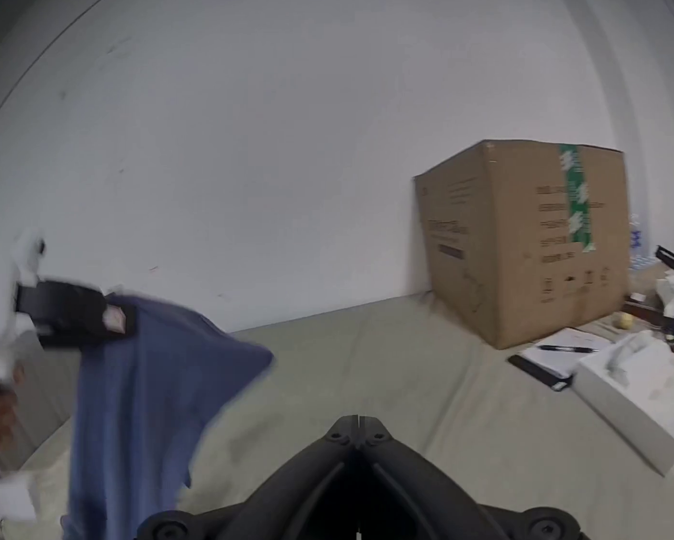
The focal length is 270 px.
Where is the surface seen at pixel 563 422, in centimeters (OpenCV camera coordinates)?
(37.5, 24.0, 29.7)

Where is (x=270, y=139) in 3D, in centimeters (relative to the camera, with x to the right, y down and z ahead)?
(-28.4, -56.0, 107.4)

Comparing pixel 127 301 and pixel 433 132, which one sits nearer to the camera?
pixel 127 301

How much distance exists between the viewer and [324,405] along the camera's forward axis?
0.532 meters

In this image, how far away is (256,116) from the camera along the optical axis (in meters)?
1.055

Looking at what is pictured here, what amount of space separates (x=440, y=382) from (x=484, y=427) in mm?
163

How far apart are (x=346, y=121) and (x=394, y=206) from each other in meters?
0.417

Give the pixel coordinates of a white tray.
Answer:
(643, 395)

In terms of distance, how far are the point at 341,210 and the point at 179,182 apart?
0.758 meters

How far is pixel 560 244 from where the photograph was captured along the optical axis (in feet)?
1.698

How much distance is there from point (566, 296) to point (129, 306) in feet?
2.795

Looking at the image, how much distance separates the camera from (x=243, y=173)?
1.098 metres

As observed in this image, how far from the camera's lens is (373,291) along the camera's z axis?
117.5 centimetres

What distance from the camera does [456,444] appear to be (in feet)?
1.126

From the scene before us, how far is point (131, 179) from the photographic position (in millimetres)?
1087

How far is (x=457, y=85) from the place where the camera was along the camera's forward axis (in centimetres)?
100.4

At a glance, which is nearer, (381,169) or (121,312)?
(121,312)

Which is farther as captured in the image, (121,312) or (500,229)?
(500,229)
